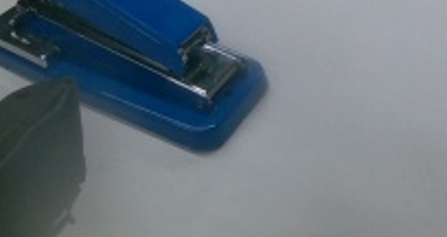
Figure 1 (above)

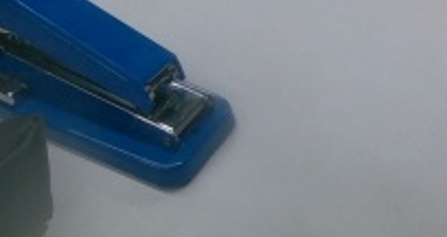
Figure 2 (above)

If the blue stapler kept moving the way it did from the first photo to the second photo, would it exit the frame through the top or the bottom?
the bottom
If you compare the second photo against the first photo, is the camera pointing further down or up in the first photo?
down
